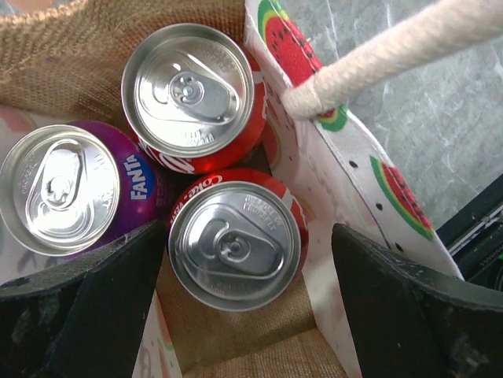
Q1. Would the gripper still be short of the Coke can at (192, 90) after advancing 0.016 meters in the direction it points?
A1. yes

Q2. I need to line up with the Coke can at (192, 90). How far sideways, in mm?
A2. Close to 25 millimeters to the left.

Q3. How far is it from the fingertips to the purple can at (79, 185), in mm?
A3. It's 78 millimeters.

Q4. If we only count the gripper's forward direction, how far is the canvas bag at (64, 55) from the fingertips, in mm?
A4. The canvas bag at (64, 55) is 26 millimeters ahead.

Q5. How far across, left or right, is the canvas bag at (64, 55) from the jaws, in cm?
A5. 7.0 centimeters to the left, more or less.

